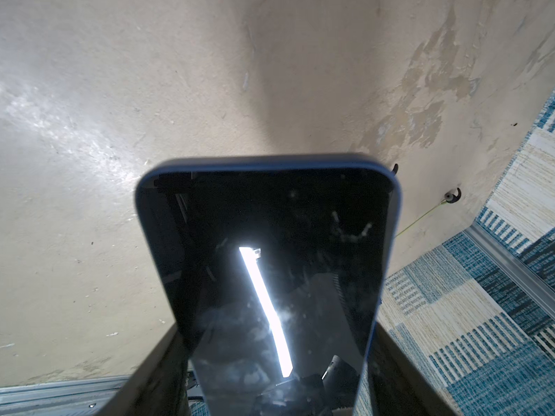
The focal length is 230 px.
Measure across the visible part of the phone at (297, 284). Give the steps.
Physical size ≈ 7.1 cm
Endpoints: (164, 288), (382, 283)
Size in the image = √((382 − 164)² + (288 − 283)²) = 218 px
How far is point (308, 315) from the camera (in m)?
0.083
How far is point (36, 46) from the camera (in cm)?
9.2
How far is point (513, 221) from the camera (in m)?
0.526
